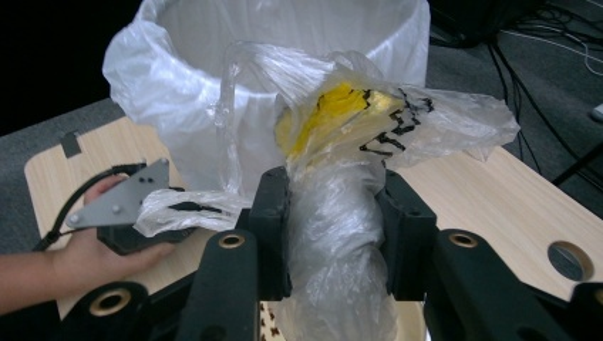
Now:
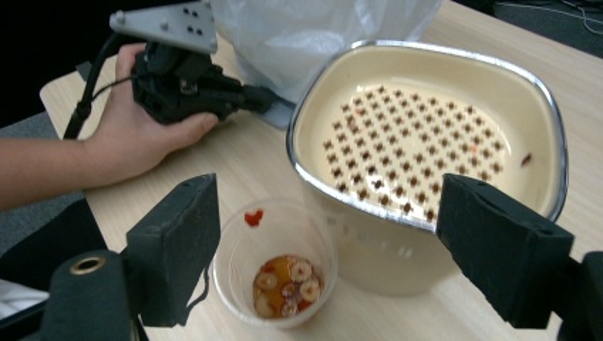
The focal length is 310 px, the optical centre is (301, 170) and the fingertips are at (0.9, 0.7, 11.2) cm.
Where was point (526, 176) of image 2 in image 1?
out of view
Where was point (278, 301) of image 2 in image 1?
out of view
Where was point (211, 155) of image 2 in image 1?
[173, 263]
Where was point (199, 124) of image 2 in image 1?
[157, 253]
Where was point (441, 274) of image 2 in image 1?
out of view
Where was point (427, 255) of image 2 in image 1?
out of view
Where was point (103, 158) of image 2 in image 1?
[68, 279]
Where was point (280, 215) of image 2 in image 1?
out of view
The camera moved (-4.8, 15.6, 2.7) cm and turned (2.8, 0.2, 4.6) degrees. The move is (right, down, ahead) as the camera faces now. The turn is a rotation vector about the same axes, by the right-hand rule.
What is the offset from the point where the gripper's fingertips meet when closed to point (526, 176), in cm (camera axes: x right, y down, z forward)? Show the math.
Match in image 1: out of view, so can't triangulate
Depth by eye ≈ 17.4 cm
Right of the camera ≈ 12.8 cm
Down from the camera ≈ 0.4 cm
Offset = (right, down, depth) − fingertips = (12.8, 0.4, 17.4) − (0.9, 0.7, 11.2) = (11.9, -0.3, 6.2) cm
Between the fingers? no
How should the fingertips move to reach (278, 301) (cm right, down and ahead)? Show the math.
Match in image 1: out of view, so can't triangulate
Depth by eye ≈ 22.7 cm
Right of the camera = (x − centre x) × depth / focal length = (278 − 301) × 22.7 / 310 = -1.7 cm
Down from the camera = (y − centre y) × depth / focal length = (301 − 170) × 22.7 / 310 = 9.6 cm
Offset = (right, down, depth) − fingertips = (-1.7, 9.6, 22.7) − (0.9, 0.7, 11.2) = (-2.6, 8.9, 11.5) cm
Between the fingers? no
